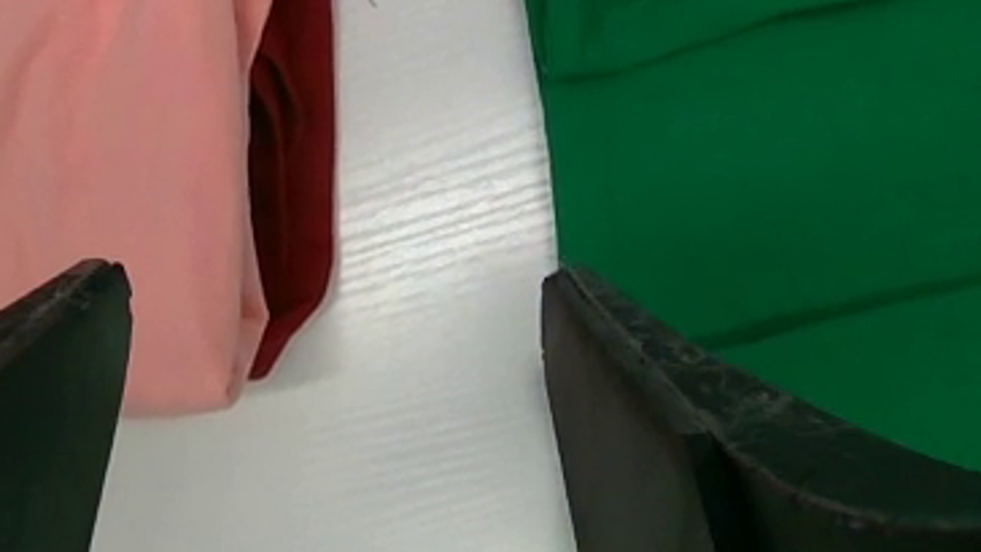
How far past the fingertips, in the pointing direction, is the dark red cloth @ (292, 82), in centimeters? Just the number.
16.9
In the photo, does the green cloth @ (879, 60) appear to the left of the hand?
No.
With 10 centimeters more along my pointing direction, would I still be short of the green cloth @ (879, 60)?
Yes.
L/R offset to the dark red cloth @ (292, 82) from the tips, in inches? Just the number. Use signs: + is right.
-0.8
